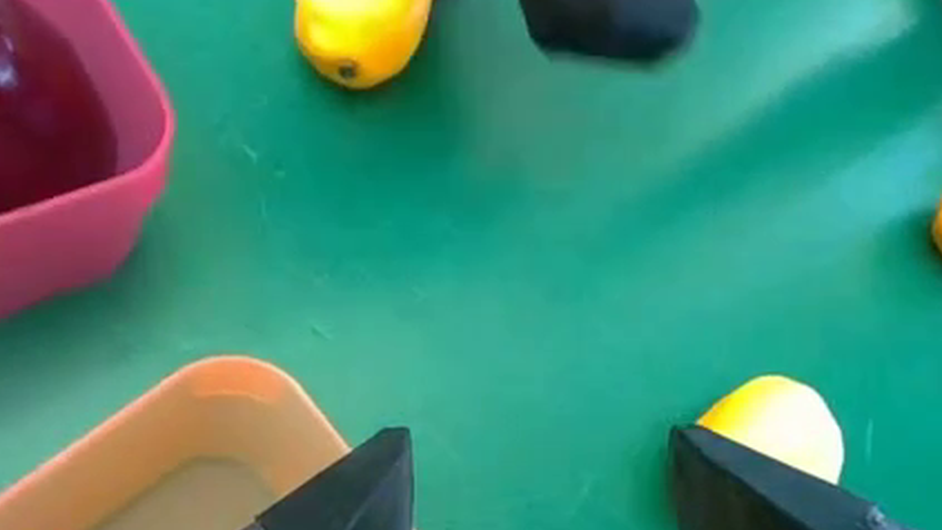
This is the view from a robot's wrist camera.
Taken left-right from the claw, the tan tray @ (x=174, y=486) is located 0.096 m to the left.
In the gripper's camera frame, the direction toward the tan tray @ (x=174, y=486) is down.
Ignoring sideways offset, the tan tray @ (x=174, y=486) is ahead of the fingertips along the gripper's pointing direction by 0.085 m.
